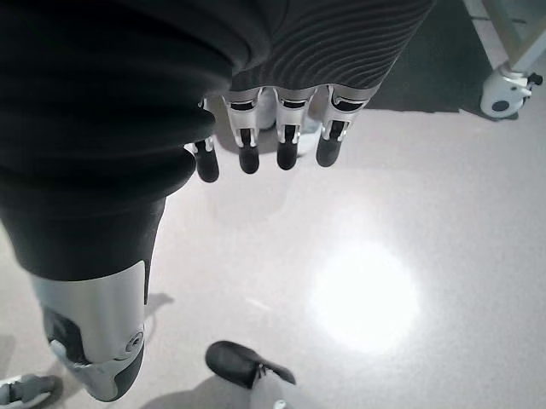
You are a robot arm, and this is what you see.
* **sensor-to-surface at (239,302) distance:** 59.5 centimetres
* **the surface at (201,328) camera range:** 58.1 centimetres
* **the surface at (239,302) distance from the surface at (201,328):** 9.6 centimetres
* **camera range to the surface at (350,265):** 60.5 centimetres
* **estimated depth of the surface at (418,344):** 54.3 centimetres
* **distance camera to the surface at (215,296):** 60.2 centimetres
